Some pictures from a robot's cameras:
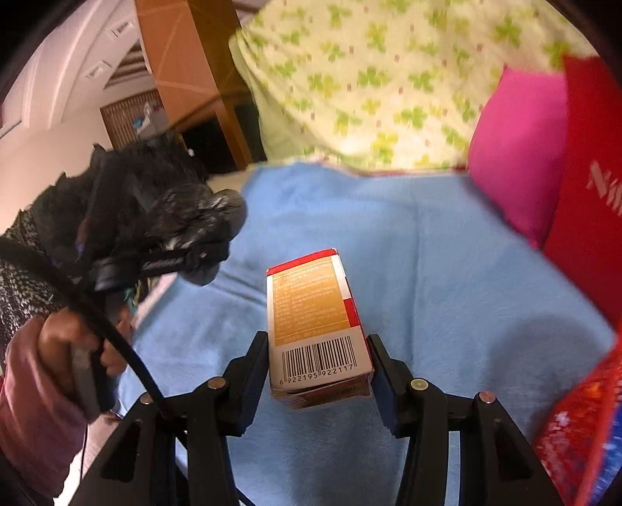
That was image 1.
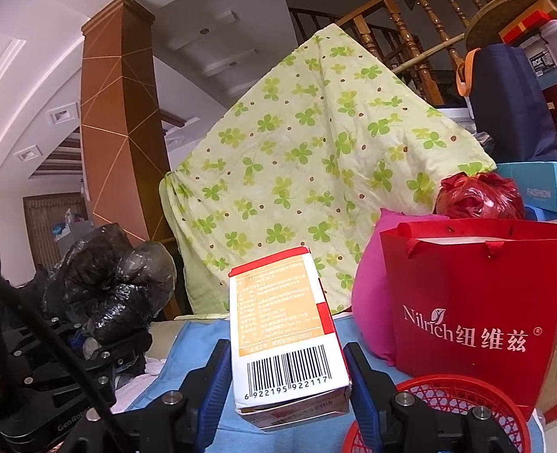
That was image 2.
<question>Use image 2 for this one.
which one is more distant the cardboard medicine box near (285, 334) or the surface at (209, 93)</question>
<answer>Seen from the camera, of the cardboard medicine box near (285, 334) and the surface at (209, 93) the further one is the surface at (209, 93).</answer>
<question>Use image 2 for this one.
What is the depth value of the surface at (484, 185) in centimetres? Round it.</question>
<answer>The surface at (484, 185) sits 45 cm from the camera.</answer>
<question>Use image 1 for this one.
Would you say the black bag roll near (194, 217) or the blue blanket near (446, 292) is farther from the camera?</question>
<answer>In terms of distance to the camera, between the black bag roll near (194, 217) and the blue blanket near (446, 292) the larger belongs to the blue blanket.</answer>
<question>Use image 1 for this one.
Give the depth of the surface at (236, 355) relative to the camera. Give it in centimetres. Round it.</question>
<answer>The distance from the camera to the surface at (236, 355) is 29 cm.</answer>
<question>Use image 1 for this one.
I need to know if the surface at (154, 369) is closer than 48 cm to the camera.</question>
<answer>Yes</answer>
